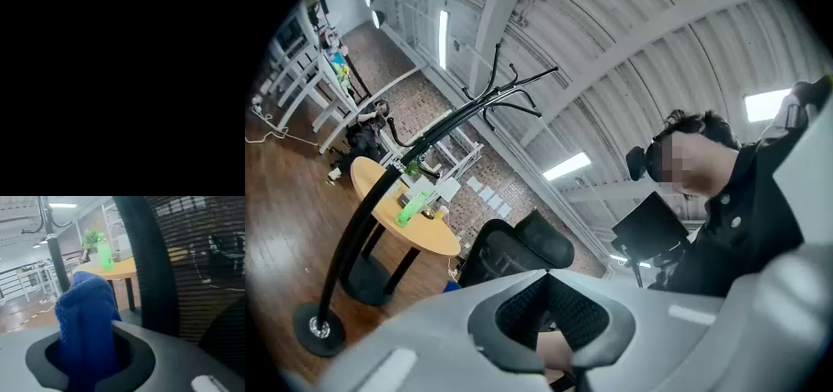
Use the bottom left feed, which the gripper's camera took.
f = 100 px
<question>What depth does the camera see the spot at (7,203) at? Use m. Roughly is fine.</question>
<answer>0.98 m</answer>
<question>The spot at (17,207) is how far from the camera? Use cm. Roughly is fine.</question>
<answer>137 cm</answer>
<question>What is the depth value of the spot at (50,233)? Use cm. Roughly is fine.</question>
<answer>30 cm</answer>
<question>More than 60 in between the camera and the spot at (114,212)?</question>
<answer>Yep</answer>
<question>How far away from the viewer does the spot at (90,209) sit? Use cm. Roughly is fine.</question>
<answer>289 cm</answer>
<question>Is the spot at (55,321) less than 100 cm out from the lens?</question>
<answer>Nope</answer>
